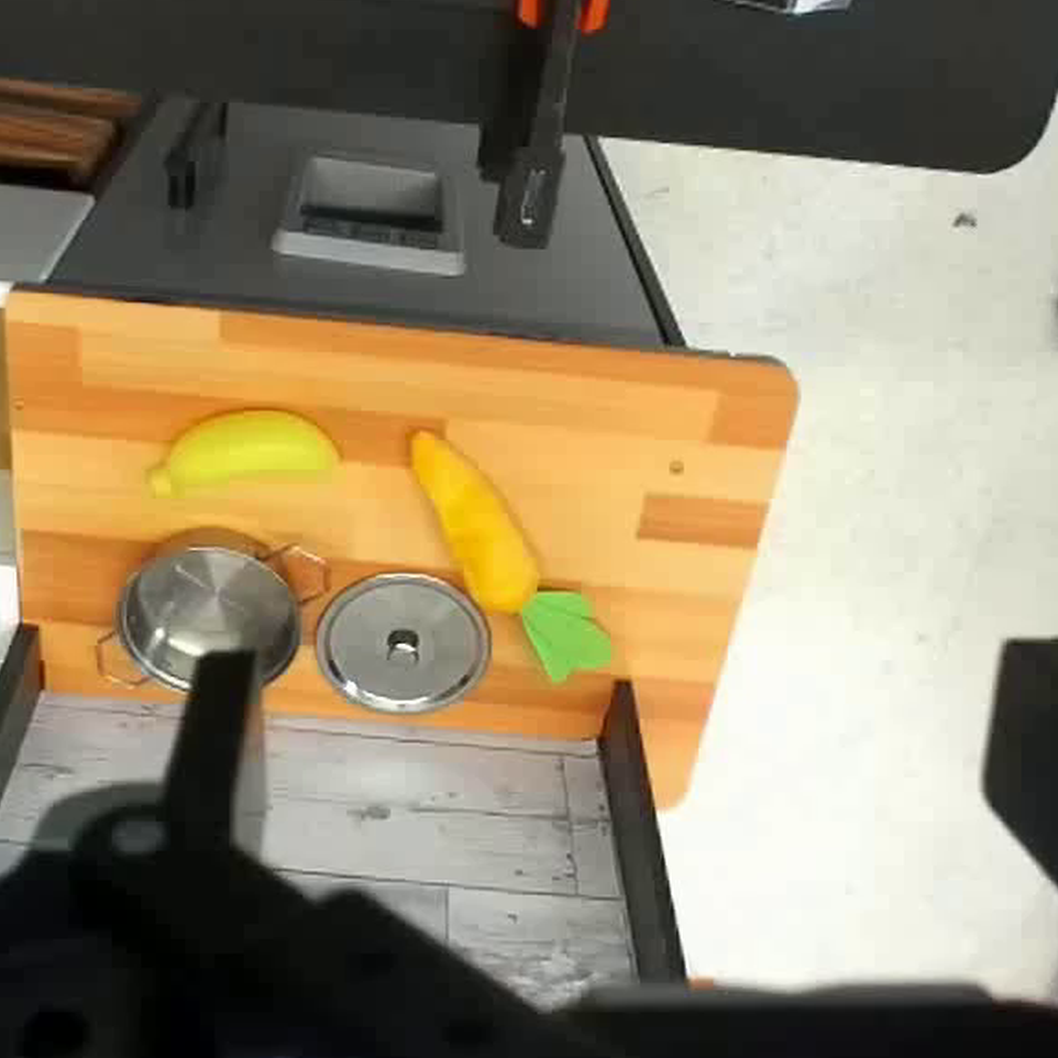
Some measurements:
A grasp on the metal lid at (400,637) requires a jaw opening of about 9.6 centimetres.
